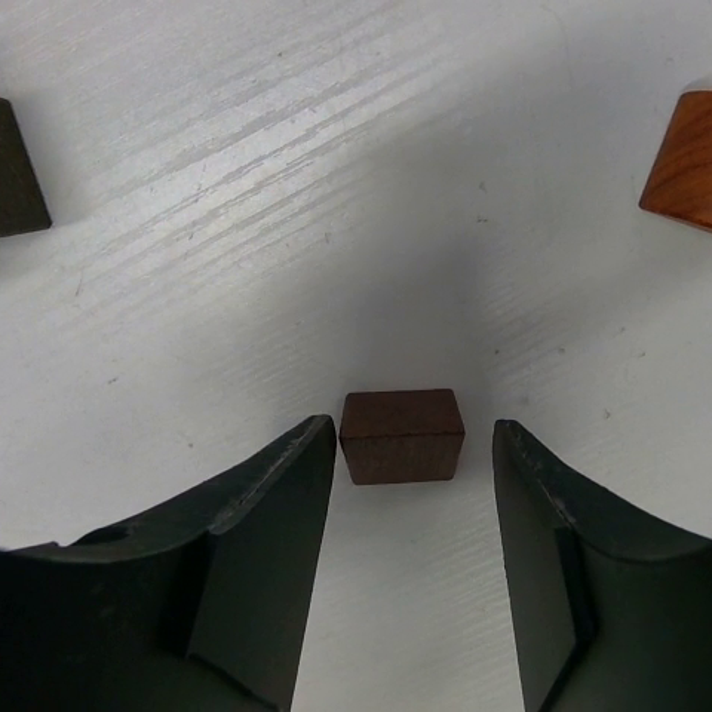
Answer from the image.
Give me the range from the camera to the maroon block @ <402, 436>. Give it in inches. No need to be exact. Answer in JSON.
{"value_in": 6}
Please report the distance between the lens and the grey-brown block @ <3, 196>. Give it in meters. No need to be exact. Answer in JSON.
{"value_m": 0.13}
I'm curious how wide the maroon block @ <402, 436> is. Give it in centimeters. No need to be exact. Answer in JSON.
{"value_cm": 3}
